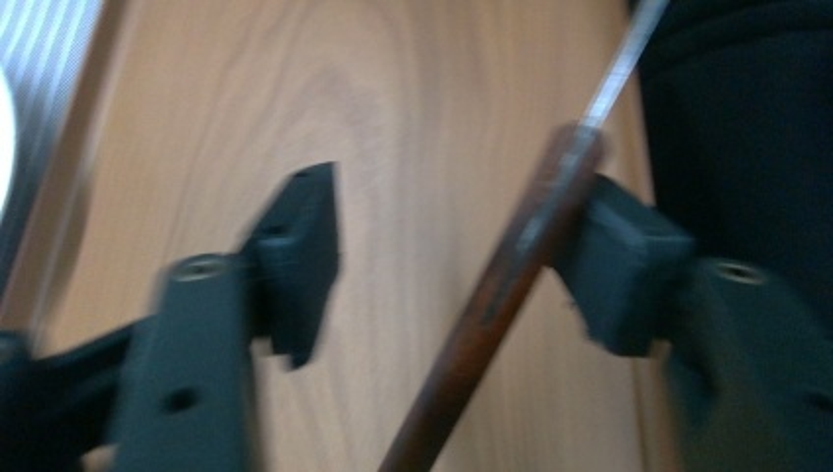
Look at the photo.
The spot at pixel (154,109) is 0.0 cm above the table.
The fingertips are 6.4 cm off the table.
